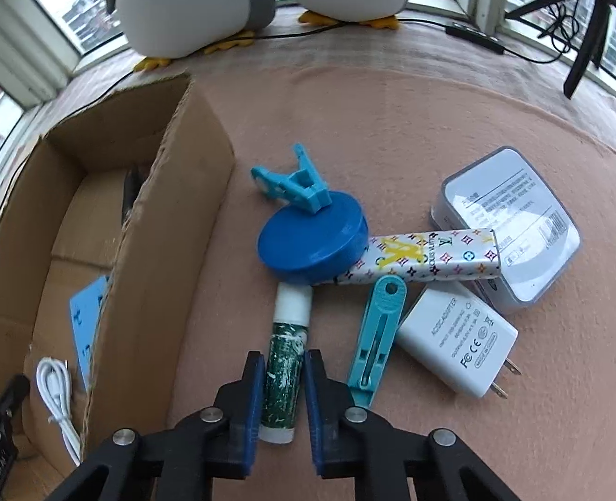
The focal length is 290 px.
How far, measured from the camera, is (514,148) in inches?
4.92

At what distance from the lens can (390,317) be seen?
10.2cm

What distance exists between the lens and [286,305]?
119 millimetres

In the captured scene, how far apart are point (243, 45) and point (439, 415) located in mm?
343

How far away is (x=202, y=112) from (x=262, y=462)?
16.5 cm

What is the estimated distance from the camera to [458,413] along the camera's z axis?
104 millimetres

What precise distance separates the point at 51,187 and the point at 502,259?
0.302 meters

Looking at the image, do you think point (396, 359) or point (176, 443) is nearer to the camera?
point (176, 443)

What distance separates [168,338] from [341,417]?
0.083 metres

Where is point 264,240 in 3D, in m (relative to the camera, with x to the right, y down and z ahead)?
(-0.020, -0.005, 0.130)

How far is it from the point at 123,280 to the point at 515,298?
0.491 ft

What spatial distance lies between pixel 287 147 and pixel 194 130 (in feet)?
0.227

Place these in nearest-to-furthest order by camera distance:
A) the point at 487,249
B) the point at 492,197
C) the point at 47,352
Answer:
the point at 487,249, the point at 492,197, the point at 47,352

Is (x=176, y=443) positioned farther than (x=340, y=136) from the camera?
No

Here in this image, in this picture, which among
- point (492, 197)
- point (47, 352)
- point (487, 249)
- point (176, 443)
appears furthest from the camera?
point (47, 352)

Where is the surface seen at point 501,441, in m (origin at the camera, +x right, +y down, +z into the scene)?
(0.098, 0.088, 0.094)

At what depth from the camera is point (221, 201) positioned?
0.156 metres

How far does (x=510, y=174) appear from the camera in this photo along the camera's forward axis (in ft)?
0.391

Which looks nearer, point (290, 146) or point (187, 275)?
point (187, 275)

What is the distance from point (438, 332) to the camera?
0.099 metres

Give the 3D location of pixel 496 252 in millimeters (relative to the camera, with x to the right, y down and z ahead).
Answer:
(70, -1, 91)

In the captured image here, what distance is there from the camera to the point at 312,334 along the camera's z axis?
0.127 metres

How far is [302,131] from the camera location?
17.4 centimetres
